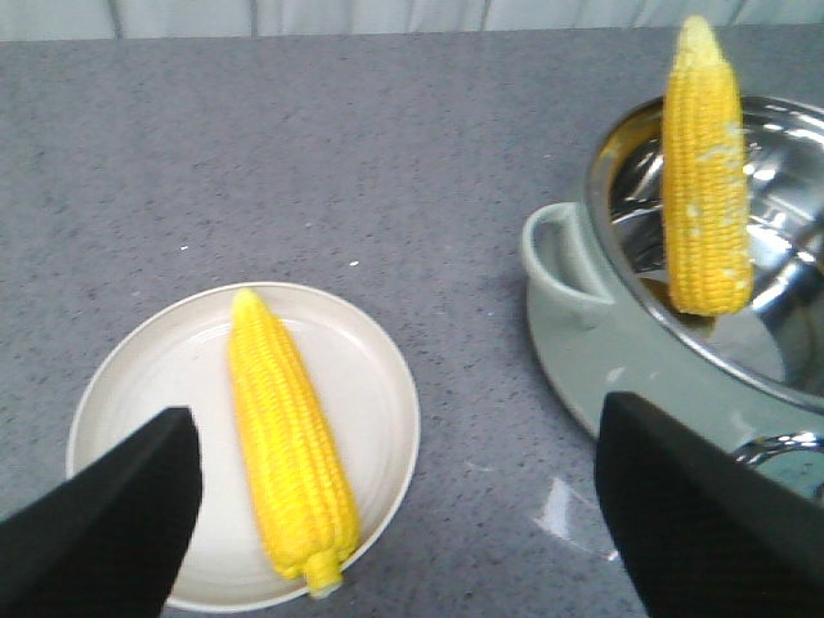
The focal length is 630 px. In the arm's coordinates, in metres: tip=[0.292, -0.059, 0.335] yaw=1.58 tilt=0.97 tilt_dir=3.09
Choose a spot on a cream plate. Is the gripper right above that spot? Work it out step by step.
Cream plate: at (388, 386)
Going straight down, the gripper lands at: (344, 614)
Gap right in the picture ≈ 0.021 m
Gap up in the picture ≈ 0.126 m
Picture right, in the arm's axes = (cos(yaw), sin(yaw)) = (cos(1.58), sin(1.58)) = (-0.009, 1.000)
Picture up, in the arm's axes = (-sin(yaw), cos(yaw)) = (-1.000, -0.009)
Move = gap right · picture right + gap up · picture up = 0.021 · (-0.009, 1.000) + 0.126 · (-1.000, -0.009) = (-0.126, 0.020) m
Goal = tip + move = (0.292, -0.059) + (-0.126, 0.020) = (0.166, -0.039) m
Distance to move = √((-0.126)² + 0.020²) = 0.128 m
Lined up (within 0.02 m)? 0.128 ≥ 0.02, so no
